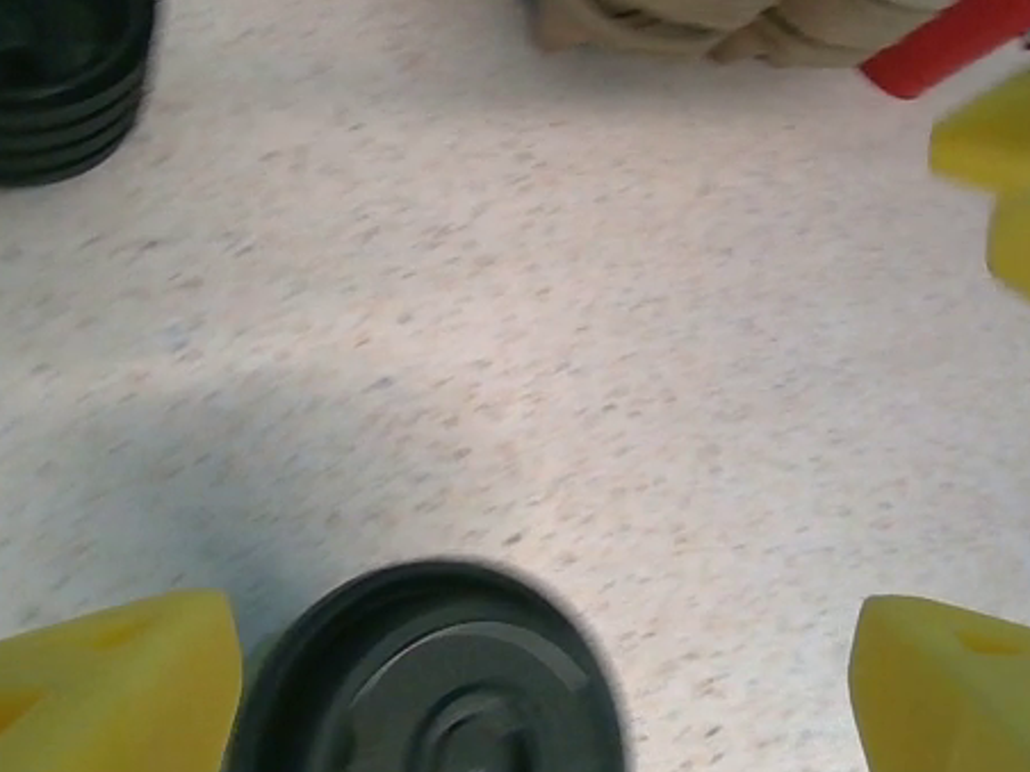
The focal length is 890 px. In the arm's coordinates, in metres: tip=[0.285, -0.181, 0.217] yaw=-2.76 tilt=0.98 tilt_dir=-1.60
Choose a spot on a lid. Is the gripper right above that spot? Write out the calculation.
Lid: pixel (431, 718)
Where the gripper would land: (296, 654)
Error right in the picture ≈ 0.027 m
Error up in the picture ≈ -0.011 m
Picture right, in the arm's axes = (cos(yaw), sin(yaw)) = (cos(-2.76), sin(-2.76)) = (-0.928, -0.372)
Picture up, in the arm's axes = (-sin(yaw), cos(yaw)) = (0.372, -0.928)
Move = error right × picture right + error up × picture up = 0.027 × (-0.928, -0.372) + (-0.011) × (0.372, -0.928) = (-0.029, 0.000) m
Target = tip + move = (0.285, -0.181) + (-0.029, 0.000) = (0.256, -0.181) m
Length of the move = √((-0.029)² + 0.000²) = 0.029 m
Lined up (within 0.02 m)? 0.029 ≥ 0.02, so no
